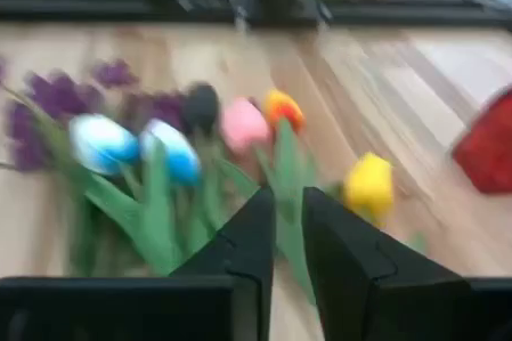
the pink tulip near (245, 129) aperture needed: 3.3 centimeters.
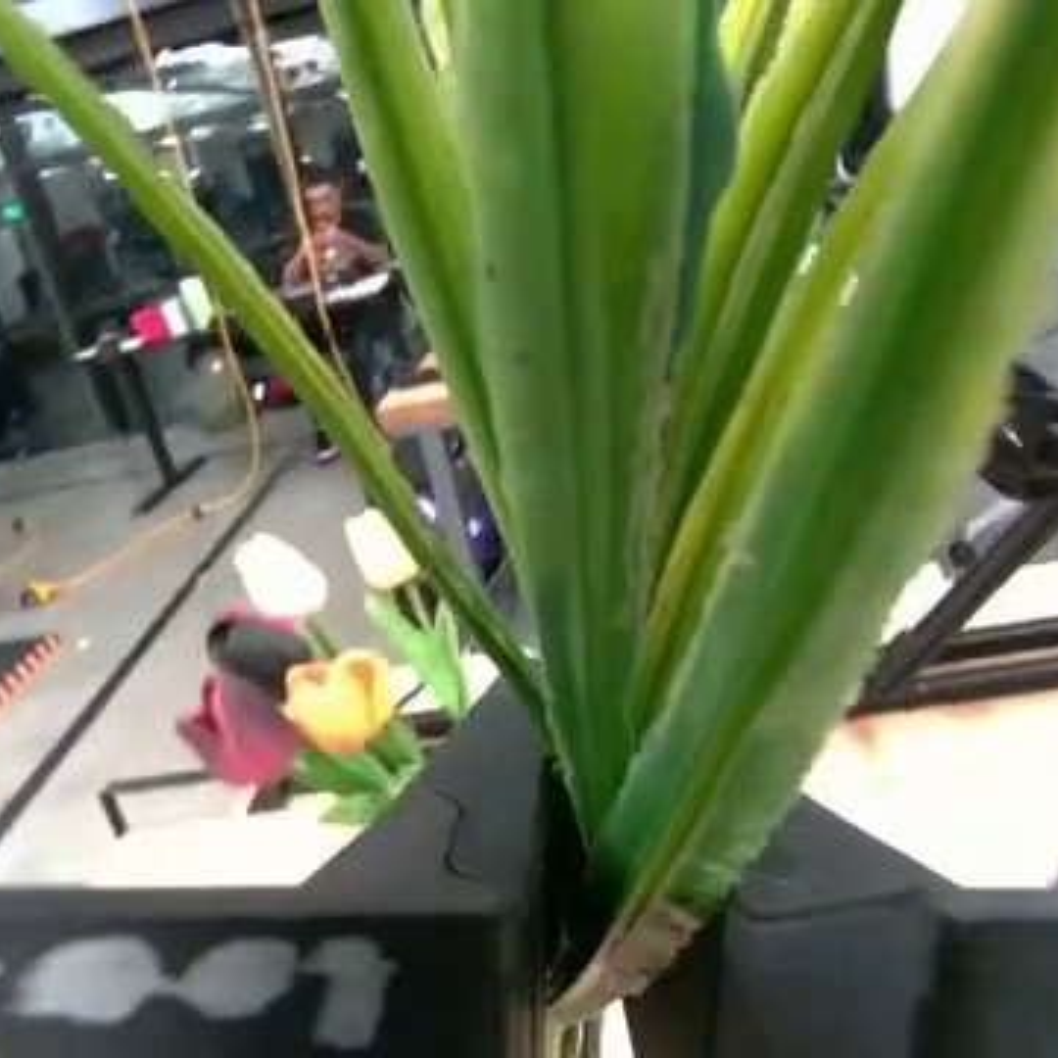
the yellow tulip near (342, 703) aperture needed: 4.1 centimeters.
